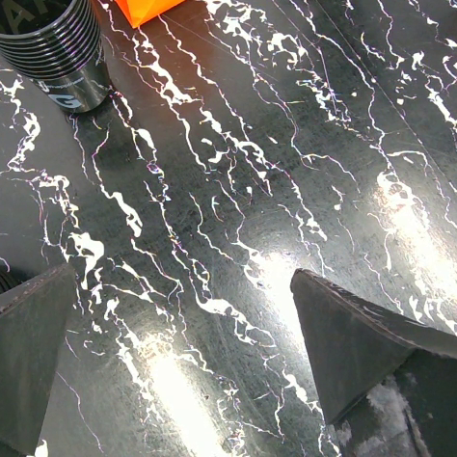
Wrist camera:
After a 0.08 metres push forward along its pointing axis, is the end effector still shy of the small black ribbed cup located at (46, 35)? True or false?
true
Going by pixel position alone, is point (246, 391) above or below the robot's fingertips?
below
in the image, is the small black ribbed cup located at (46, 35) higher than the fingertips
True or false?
true
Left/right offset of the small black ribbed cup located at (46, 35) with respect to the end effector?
10 centimetres to the left
